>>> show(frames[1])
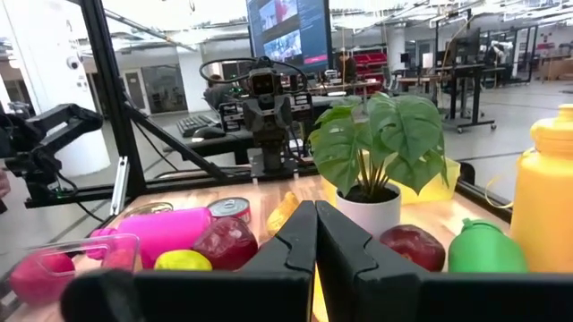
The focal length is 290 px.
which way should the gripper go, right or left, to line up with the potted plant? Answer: right
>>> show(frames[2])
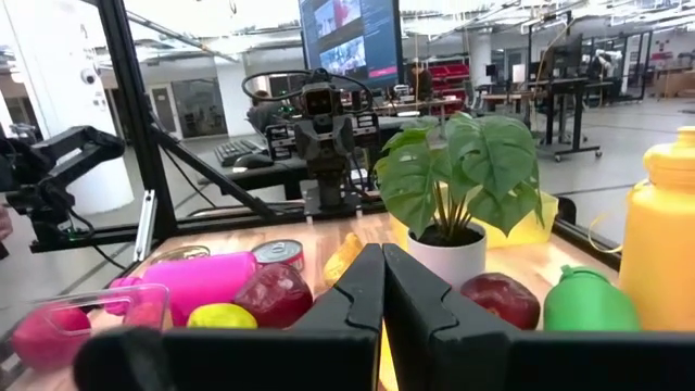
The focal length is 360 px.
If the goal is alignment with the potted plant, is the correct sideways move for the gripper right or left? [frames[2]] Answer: right
